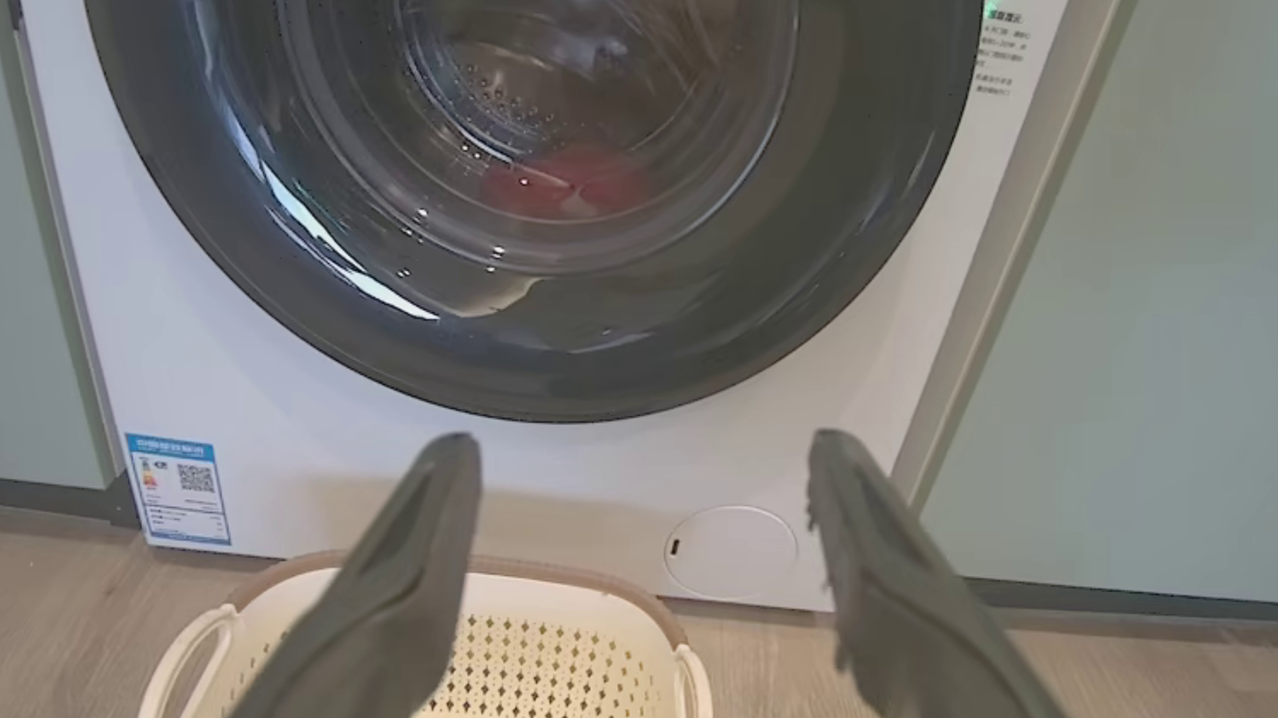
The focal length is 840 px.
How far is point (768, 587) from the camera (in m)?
0.729
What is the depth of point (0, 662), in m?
0.628
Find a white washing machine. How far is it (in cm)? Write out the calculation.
Pixel: (533, 52)
Edges: (57, 188), (997, 188)
Size in pixels = 997 - 57 = 940 px
Physical size: about 60.4 cm
Distance = focal length * physical size / size in pixels = 840 * 60.4 / 940 = 54.0 cm
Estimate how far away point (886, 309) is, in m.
0.579
